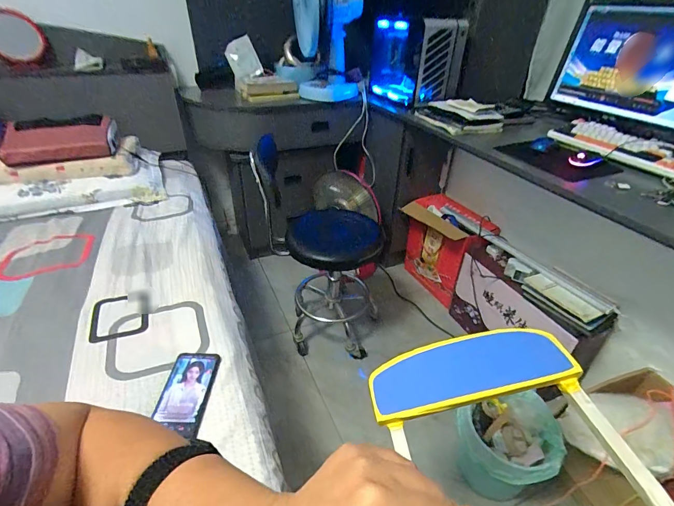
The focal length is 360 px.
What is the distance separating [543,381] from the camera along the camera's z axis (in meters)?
0.546

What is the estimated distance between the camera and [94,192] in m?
1.194

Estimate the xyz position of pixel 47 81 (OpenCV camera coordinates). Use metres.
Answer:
(-1.075, -0.638, 1.331)

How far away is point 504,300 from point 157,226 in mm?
1178

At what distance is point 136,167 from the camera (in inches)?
51.47

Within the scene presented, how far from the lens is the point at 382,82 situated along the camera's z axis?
164.1 centimetres

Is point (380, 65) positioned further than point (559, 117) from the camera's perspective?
Yes

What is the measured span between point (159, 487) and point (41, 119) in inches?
61.56

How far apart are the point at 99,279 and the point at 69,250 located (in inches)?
7.63

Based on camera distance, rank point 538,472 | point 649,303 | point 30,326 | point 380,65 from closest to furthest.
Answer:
point 30,326, point 538,472, point 649,303, point 380,65

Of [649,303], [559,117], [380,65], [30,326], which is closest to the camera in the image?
[30,326]

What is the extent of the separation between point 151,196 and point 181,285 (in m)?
0.580

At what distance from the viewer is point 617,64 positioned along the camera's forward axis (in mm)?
1048

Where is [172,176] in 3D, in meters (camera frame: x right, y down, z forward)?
(-0.659, -0.307, 1.440)

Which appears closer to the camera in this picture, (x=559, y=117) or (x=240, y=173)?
(x=559, y=117)

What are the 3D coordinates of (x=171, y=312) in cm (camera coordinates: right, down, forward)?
(-36.9, 13.3, 79.8)

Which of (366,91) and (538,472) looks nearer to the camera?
(538,472)

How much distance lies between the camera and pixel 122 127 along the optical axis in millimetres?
1740

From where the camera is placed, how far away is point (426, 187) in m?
1.767

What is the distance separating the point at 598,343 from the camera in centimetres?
108.7

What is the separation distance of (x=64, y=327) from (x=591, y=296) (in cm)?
137.5

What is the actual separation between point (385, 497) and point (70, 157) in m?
1.457

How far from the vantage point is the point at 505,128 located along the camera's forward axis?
4.028 feet
